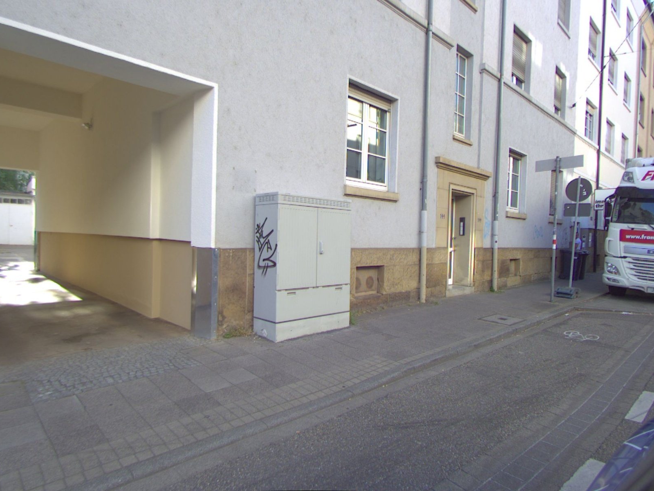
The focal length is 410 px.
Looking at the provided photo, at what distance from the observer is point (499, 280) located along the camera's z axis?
36.0 ft

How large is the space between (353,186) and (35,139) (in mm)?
10900

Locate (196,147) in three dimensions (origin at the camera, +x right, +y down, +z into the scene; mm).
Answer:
(-1685, -1214, 5184)

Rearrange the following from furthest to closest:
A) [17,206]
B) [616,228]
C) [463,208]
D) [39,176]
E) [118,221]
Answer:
[17,206] → [39,176] → [616,228] → [463,208] → [118,221]

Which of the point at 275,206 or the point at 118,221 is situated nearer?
the point at 275,206

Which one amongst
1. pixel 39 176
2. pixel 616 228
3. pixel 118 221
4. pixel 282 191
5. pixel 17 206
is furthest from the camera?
pixel 17 206

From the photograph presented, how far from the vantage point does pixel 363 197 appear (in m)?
7.07

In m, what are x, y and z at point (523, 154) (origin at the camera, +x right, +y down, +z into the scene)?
(6.01, -2.69, 12.64)

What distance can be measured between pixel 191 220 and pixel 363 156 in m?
3.45

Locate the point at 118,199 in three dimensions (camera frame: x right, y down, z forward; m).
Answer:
(-3.72, -0.79, 7.10)

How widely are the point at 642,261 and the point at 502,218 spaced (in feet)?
11.5

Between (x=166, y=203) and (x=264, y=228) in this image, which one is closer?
(x=264, y=228)

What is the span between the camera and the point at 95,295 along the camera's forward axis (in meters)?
7.93

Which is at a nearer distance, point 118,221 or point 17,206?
point 118,221

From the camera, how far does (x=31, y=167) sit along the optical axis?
12.0m

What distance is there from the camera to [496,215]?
429 inches

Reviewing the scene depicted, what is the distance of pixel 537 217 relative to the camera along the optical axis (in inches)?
522

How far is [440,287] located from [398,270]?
5.45 feet

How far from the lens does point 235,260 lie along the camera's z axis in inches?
207

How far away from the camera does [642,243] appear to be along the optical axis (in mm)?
10639

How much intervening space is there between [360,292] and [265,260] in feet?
8.32

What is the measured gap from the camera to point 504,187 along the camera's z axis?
37.3 ft

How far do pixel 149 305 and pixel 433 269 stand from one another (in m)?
5.67
